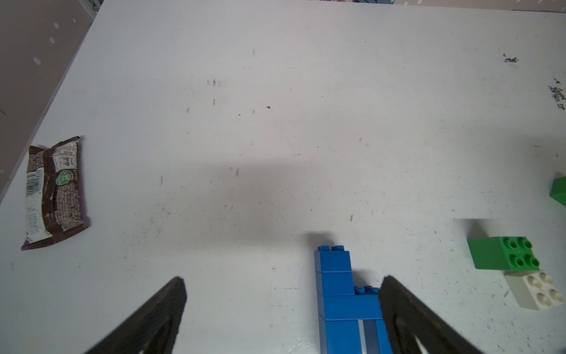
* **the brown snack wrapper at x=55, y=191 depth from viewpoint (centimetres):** 23.3
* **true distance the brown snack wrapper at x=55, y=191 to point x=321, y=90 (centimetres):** 37.3
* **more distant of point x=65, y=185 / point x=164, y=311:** point x=65, y=185
